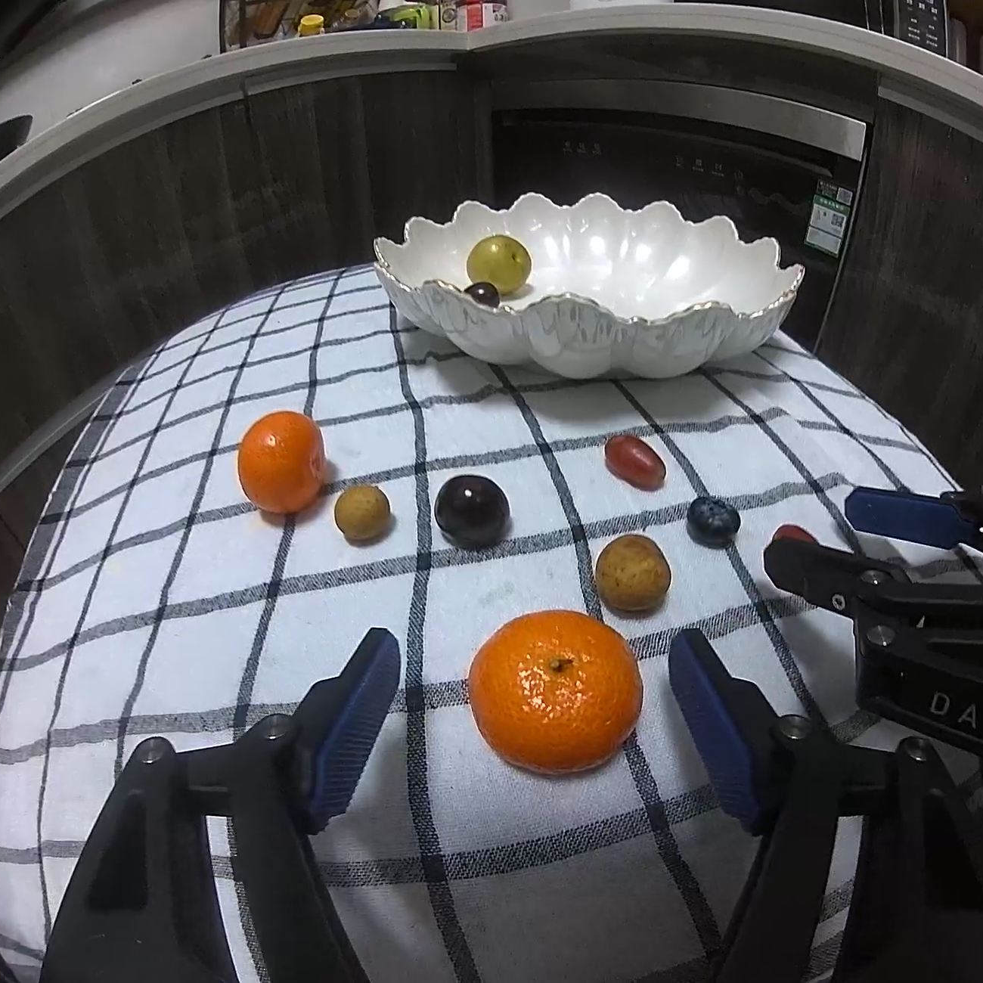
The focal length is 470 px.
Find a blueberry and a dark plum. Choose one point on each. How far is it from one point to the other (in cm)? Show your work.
Blueberry: at (714, 520), depth: about 17.0 cm
Dark plum: at (472, 511), depth: about 16.8 cm
Gap in the image plane: about 9.2 cm
Depth gap = 17.0 - 16.8 = 0.2 cm
Distance = sqrt(gap in the image plane^2 + depth gap^2) = sqrt(9.2^2 + 0.2^2) = 9.2 cm
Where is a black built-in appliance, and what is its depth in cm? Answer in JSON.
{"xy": [676, 167], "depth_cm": 45.3}
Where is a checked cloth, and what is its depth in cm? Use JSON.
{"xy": [162, 681], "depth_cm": 12.9}
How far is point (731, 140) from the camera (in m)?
0.378
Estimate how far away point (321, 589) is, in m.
0.165
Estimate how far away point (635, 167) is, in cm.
49.1
